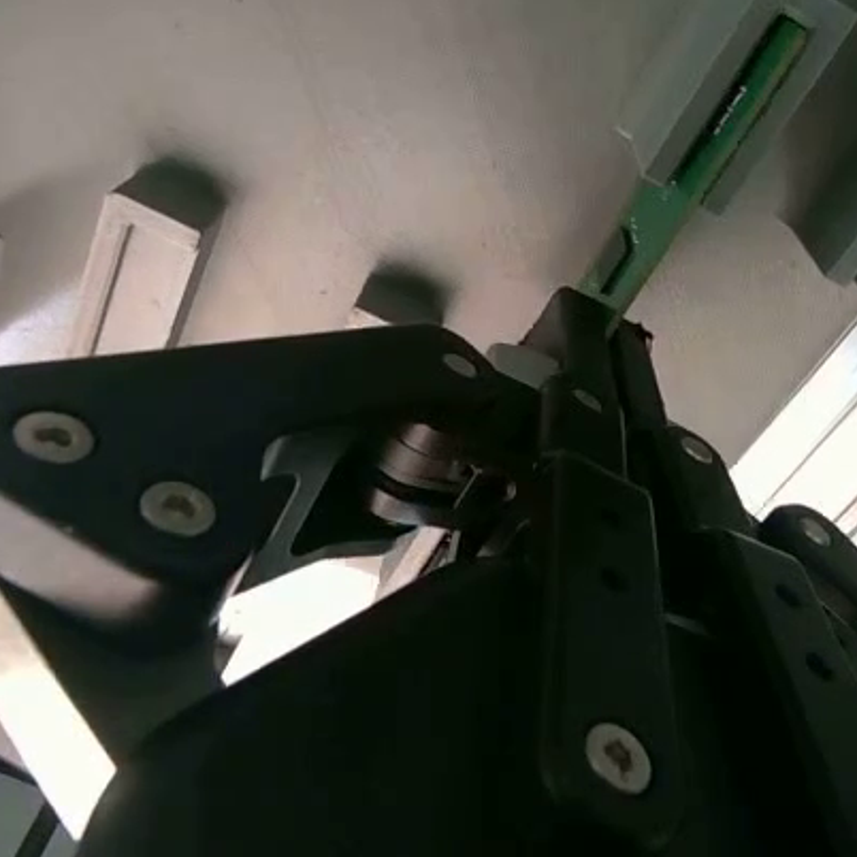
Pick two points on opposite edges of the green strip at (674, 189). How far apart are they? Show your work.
Physical span ≈ 5.5 cm
Opposite edges: (599, 296), (793, 21)
Span in the image = √((793 - 599)² + (296 - 21)²) = 337 px
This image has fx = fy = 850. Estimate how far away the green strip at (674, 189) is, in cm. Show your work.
Distance = focal length × physical span / span in the image = 850 × 5.5 / 337 = 13.9 cm
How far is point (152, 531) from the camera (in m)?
0.071
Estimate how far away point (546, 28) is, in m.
0.144
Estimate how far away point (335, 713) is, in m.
0.067
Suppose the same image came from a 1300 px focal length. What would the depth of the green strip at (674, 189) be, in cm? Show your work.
Distance = focal length × physical span / span in the image = 1300 × 5.5 / 337 = 21.2 cm
